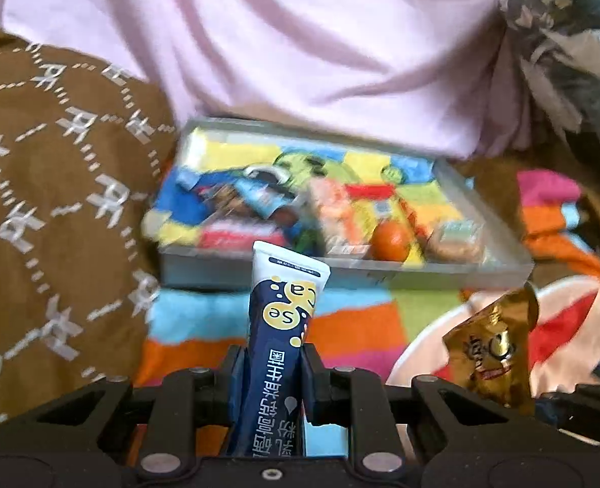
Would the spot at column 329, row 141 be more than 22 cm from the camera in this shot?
yes
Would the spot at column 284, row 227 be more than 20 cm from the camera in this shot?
yes
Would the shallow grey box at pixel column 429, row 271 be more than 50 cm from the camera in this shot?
no
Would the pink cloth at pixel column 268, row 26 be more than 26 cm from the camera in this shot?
yes
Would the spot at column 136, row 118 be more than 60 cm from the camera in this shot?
no
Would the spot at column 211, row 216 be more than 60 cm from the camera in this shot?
no
